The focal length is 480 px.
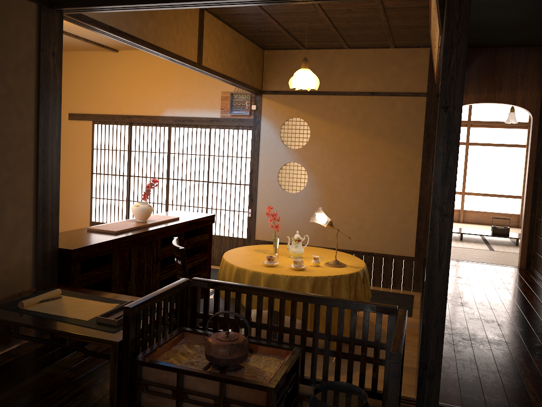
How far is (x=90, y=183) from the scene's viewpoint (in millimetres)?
7552

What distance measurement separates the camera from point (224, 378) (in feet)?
6.46

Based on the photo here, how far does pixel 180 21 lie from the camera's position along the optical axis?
4349mm

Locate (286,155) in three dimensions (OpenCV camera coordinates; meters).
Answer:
(0.20, -0.65, 6.53)

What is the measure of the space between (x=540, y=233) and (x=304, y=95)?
10.7ft

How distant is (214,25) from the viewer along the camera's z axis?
5024 mm

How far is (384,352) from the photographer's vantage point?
419 cm

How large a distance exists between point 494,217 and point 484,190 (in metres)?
6.33

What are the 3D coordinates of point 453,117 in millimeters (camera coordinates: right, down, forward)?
(849, -400, 2235)

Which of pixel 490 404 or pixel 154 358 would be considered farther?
pixel 490 404

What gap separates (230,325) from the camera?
356 centimetres

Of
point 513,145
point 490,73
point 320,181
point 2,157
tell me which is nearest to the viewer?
point 2,157

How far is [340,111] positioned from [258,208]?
1.72 meters

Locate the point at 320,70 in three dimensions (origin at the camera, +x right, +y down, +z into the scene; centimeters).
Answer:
(65, -174, 629)

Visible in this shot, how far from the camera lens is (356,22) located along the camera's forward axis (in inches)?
196

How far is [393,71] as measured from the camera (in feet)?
19.7

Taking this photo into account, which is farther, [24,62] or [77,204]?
[77,204]

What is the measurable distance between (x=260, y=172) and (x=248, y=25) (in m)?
2.05

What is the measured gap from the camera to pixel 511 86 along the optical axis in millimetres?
5621

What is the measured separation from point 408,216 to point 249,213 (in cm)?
212

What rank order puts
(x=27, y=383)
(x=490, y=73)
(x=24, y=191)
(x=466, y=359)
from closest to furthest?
(x=27, y=383)
(x=24, y=191)
(x=466, y=359)
(x=490, y=73)

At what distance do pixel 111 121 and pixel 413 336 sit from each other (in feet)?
17.3

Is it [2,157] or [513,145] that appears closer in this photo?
[2,157]
